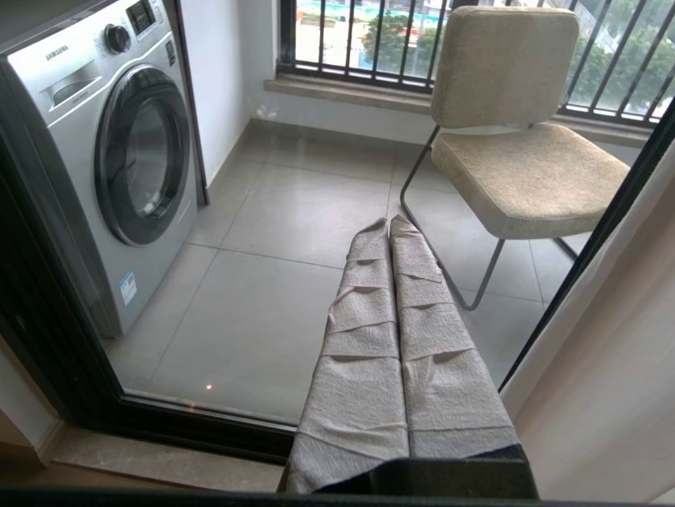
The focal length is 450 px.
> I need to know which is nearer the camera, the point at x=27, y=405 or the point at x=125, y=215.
the point at x=27, y=405
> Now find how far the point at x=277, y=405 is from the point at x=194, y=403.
about 0.22 m
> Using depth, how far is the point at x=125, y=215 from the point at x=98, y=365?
about 0.36 m
